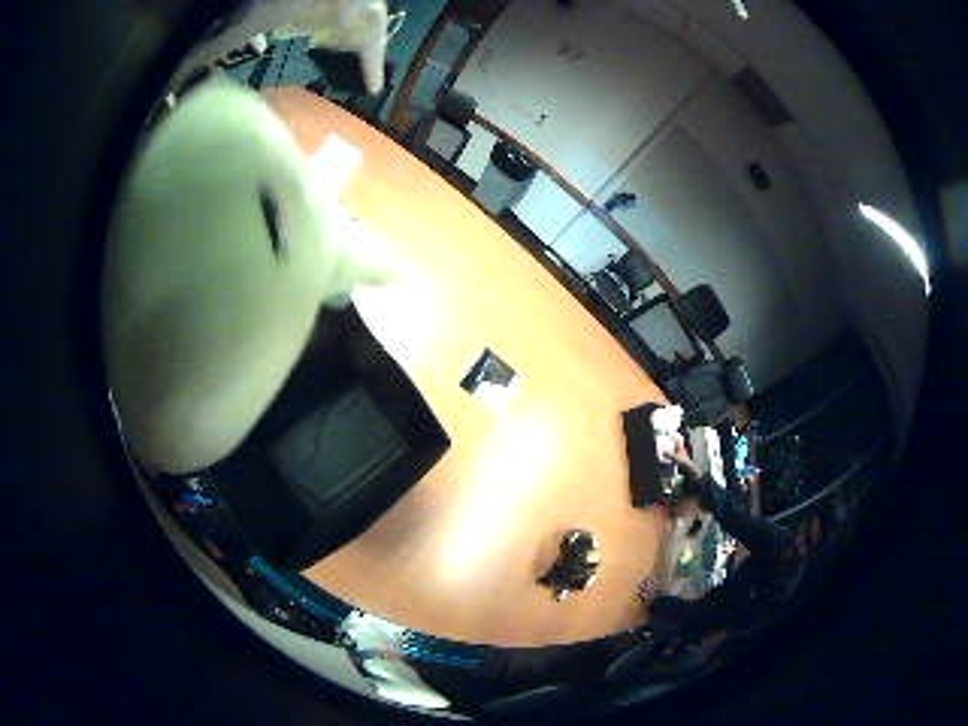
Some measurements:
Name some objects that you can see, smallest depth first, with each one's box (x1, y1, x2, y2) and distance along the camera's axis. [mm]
- black office chair: [678, 284, 729, 342], 892 mm
- black office chair: [590, 251, 656, 318], 2408 mm

